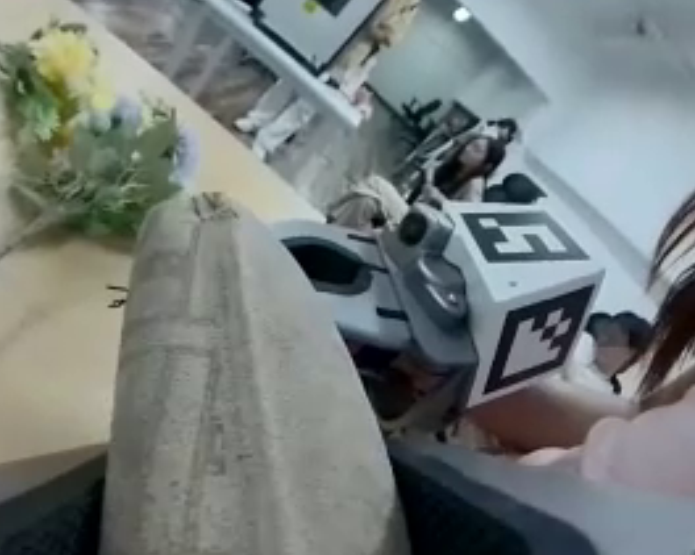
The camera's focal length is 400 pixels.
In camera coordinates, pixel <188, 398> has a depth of 7.6 cm.
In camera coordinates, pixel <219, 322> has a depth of 8.7 cm.
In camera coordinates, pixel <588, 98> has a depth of 416.2 cm.
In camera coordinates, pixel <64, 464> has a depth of 7.9 cm.
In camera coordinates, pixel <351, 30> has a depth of 151.3 cm.
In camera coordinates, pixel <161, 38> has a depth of 282.1 cm.
